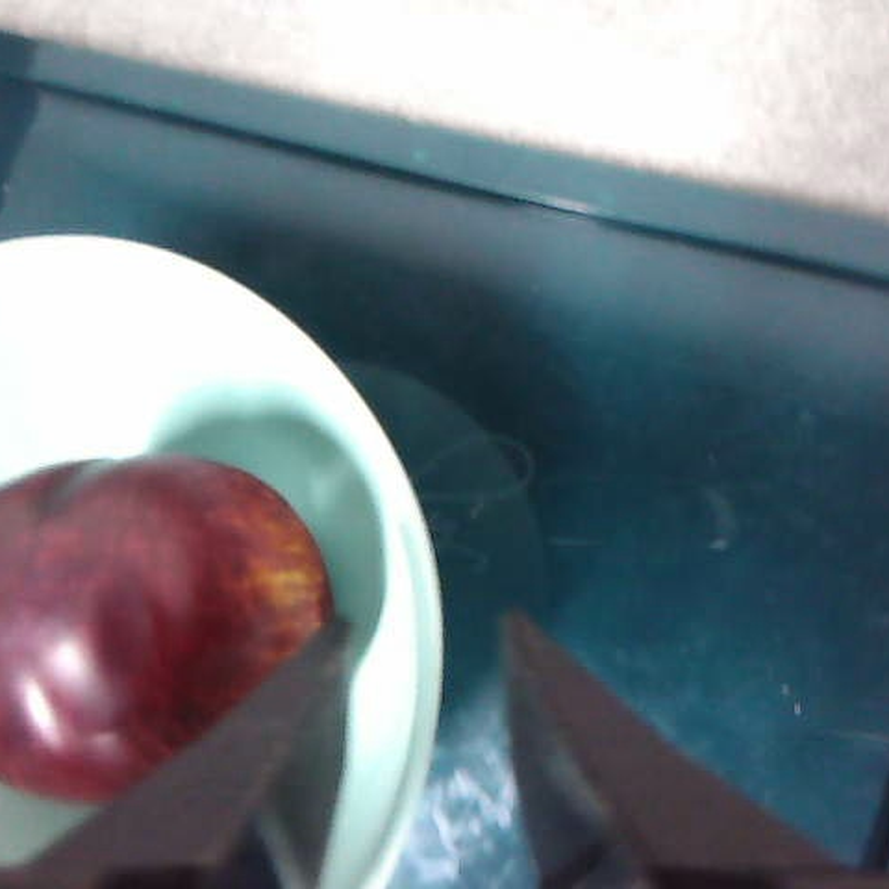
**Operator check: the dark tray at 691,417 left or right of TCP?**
right

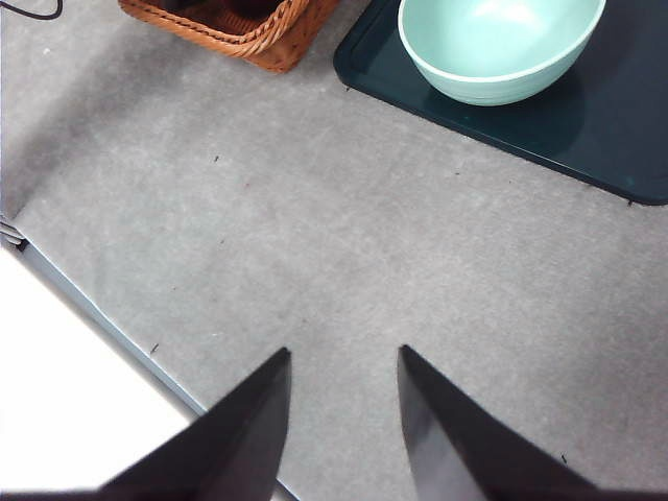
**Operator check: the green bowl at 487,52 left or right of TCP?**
right

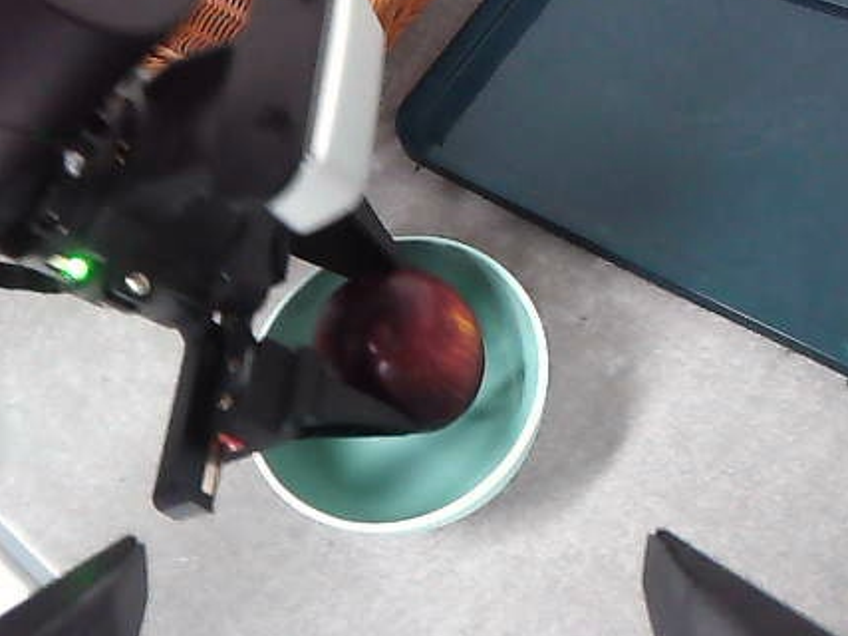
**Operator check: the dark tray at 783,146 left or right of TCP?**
right

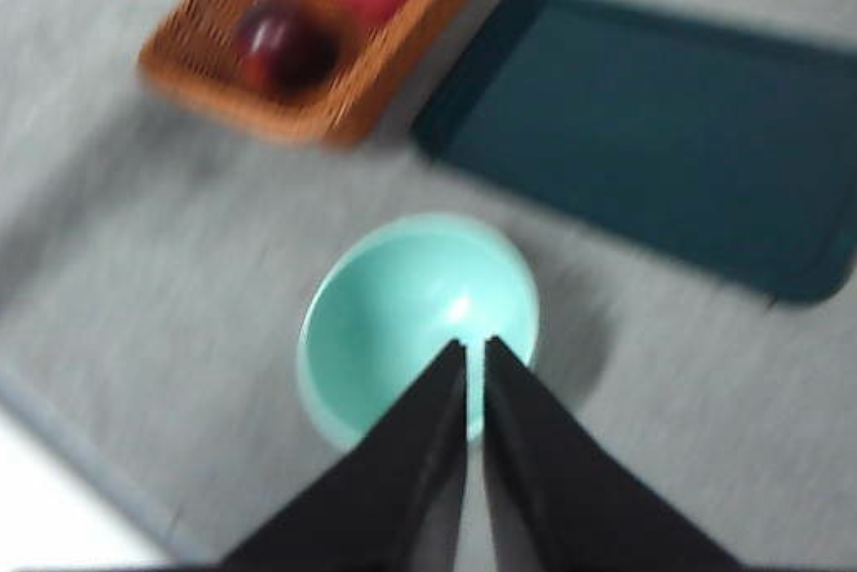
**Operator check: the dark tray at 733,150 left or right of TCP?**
right

